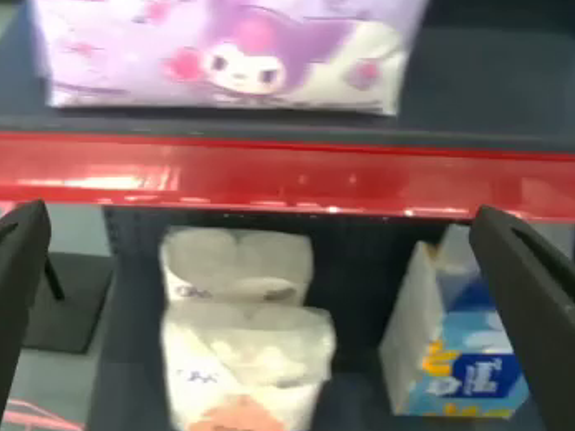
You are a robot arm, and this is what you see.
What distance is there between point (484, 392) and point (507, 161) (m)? About 0.365 meters apart.
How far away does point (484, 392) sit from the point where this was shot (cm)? It's about 59.4 centimeters away.
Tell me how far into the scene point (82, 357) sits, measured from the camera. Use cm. The depth is 114.7 centimeters.
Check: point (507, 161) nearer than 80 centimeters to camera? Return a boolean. True
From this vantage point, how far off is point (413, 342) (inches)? I'd say 22.2 inches.
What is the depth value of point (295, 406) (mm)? I'd estimate 536 millimeters.
